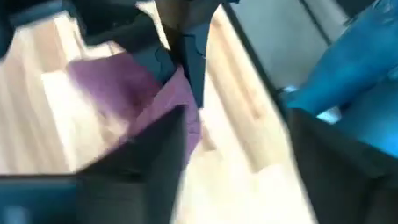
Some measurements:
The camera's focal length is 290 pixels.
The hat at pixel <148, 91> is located 80 mm from the end effector's fingertips.
